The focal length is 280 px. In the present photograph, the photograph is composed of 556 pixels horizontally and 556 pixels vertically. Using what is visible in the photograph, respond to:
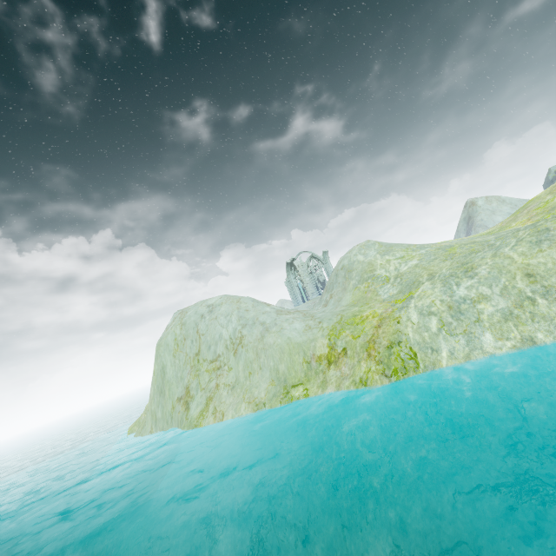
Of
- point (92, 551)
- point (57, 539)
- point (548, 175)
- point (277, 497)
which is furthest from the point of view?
point (548, 175)

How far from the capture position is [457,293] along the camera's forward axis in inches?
484

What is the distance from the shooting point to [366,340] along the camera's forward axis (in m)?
13.6

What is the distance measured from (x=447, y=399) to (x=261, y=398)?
9105 mm

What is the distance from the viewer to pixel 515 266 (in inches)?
451

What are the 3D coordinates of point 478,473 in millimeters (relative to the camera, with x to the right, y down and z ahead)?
(5644, 5522, 7836)

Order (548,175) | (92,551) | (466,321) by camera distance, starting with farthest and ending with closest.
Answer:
(548,175)
(92,551)
(466,321)

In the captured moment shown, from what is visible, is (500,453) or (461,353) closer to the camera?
(500,453)

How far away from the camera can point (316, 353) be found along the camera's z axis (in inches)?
602

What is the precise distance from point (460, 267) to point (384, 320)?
4.42 metres

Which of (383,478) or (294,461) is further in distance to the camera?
(294,461)

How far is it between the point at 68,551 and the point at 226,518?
35.7 ft

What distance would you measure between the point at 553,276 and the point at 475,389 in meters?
5.21

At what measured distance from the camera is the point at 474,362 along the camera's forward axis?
10.3 m

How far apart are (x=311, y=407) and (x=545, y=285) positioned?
1064 cm

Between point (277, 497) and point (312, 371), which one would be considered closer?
point (277, 497)

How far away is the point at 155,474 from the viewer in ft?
58.5

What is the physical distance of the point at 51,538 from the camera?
16.2 m

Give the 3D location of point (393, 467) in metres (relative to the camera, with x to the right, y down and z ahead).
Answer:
(3.88, 6.34, 9.29)

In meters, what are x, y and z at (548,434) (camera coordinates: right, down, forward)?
(7.53, 4.36, 7.74)

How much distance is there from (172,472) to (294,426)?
7158 mm

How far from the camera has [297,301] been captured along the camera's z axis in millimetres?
52344

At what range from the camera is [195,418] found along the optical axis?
17.1m
